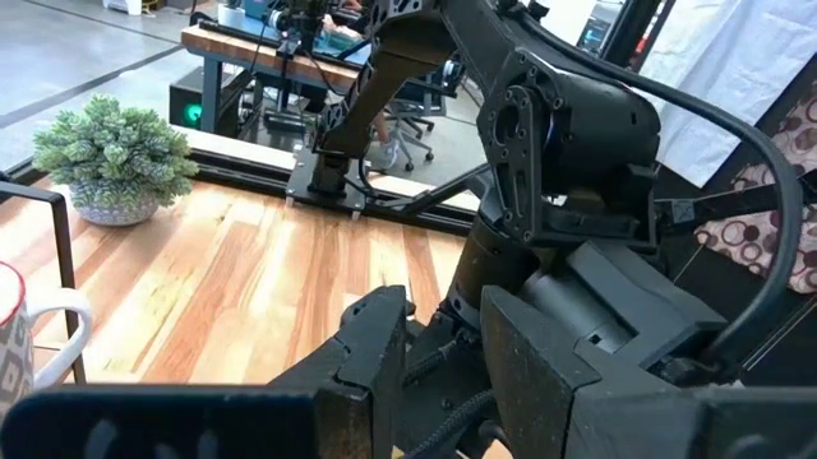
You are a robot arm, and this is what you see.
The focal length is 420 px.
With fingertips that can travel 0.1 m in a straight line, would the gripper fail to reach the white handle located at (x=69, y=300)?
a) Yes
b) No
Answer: a) Yes
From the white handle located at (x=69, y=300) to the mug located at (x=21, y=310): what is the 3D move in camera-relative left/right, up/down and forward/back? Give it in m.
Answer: 0.007 m left / 0.002 m down / 0.022 m back
